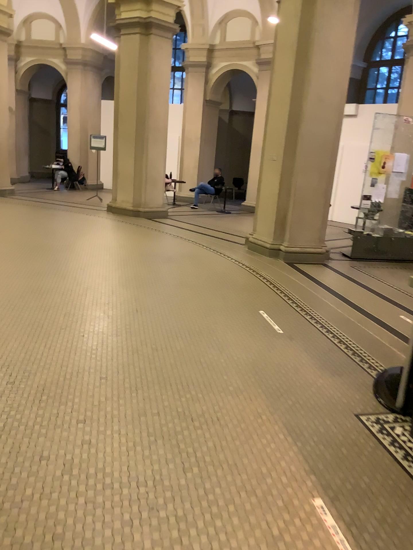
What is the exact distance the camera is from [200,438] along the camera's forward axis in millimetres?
2566

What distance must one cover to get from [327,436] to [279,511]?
2.37ft

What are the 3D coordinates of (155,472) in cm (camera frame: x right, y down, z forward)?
(-25, 101, 226)

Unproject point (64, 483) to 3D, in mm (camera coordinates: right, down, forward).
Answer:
(-659, 1002, 2139)

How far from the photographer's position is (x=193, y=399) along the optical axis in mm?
2961

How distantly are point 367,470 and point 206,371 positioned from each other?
1.30 metres

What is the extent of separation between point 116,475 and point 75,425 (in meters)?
0.48

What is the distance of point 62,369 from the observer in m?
3.19

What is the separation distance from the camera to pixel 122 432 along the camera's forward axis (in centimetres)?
256

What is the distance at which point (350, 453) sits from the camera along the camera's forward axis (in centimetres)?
255

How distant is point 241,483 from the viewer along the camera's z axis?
2244mm

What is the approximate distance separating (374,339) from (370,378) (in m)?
0.82

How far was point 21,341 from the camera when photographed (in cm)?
358

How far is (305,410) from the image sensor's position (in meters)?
2.94

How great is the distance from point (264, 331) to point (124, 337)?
129cm

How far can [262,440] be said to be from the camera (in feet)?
8.51

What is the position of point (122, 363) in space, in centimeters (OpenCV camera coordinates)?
(-61, 69, 336)
